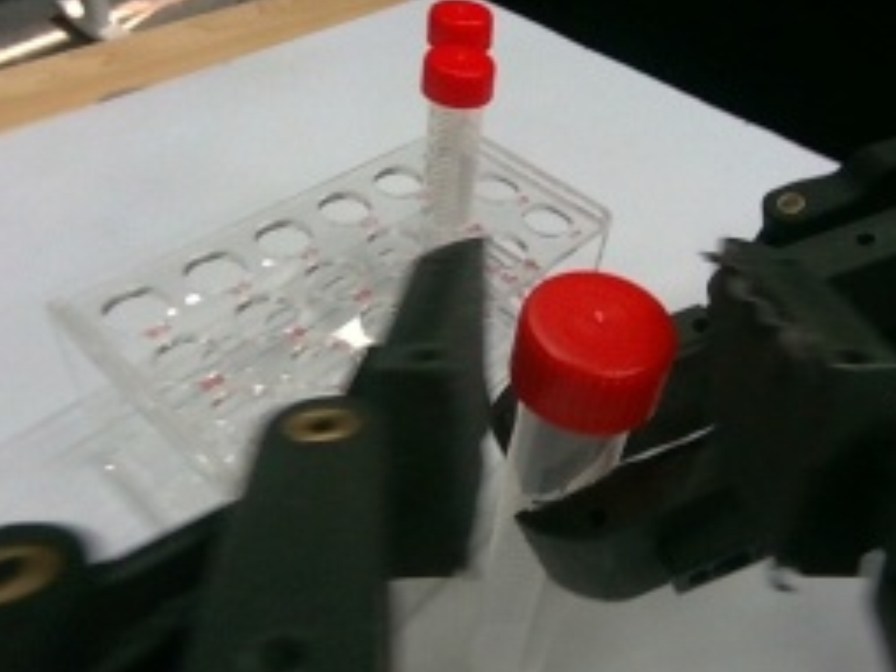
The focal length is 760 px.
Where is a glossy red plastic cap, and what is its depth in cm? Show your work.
Pixel: (593, 348)
Edges: (512, 353), (673, 353)
Apparent span = 673 − 512 = 161 px
True span ≈ 2.1 cm
Depth = focal length × true span ÷ apparent span = 760 × 2.1 ÷ 161 = 9.9 cm
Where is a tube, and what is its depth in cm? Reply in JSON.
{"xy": [561, 435], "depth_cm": 10.1}
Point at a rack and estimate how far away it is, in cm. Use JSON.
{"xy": [316, 292], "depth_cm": 22.1}
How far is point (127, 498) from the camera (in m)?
0.24
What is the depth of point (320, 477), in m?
0.07
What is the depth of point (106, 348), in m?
0.19
